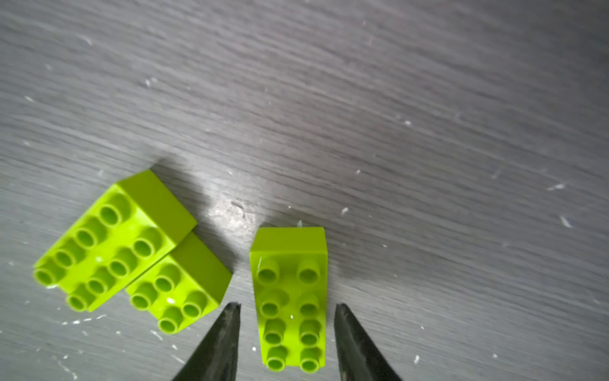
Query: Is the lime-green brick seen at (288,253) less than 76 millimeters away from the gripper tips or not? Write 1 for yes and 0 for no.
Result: 1
